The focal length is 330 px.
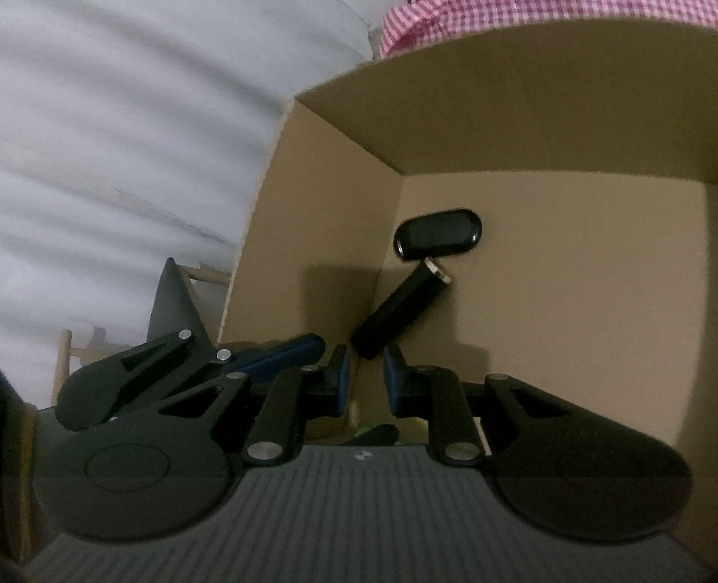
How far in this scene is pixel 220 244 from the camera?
38.95 inches

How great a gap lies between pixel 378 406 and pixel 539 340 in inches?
4.71

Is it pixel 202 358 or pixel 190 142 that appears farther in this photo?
pixel 190 142

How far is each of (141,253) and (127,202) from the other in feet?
0.546

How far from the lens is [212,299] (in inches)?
33.85

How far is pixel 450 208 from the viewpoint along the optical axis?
0.230 meters

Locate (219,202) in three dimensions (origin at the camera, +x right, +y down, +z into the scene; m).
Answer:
(-0.458, -0.233, 0.986)

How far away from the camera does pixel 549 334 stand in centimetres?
16.9

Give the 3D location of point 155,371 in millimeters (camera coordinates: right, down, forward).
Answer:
(-111, 52, 150)

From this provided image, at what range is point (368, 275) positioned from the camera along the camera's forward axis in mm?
248

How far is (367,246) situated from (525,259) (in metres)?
0.111

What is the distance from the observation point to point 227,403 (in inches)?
2.88

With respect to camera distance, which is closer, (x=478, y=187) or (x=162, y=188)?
(x=478, y=187)

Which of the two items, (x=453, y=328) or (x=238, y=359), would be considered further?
(x=453, y=328)

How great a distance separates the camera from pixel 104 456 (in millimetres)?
42

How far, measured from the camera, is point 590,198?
16.6 centimetres

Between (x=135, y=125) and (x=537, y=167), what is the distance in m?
1.014

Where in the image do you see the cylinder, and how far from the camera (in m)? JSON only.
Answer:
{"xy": [399, 309], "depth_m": 0.219}
